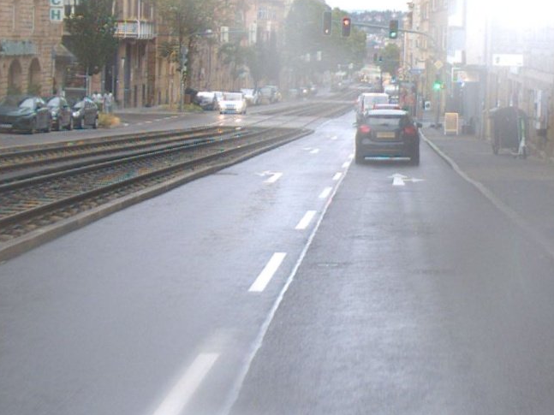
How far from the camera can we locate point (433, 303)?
11.1 metres

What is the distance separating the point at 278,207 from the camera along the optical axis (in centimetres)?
2095

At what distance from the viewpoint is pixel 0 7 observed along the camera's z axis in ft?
218

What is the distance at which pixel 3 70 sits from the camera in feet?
221

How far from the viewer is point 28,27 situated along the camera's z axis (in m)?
71.2

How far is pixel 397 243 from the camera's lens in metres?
15.7

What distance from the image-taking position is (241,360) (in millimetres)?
8542

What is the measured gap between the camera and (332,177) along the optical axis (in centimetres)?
3023

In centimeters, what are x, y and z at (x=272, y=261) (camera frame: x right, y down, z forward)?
(-4, 51, 1411)

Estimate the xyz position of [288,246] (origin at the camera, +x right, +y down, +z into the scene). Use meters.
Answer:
(0.15, 0.41, 15.63)

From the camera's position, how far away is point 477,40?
6988cm

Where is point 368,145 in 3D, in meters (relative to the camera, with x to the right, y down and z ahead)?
(2.48, -1.61, 37.18)
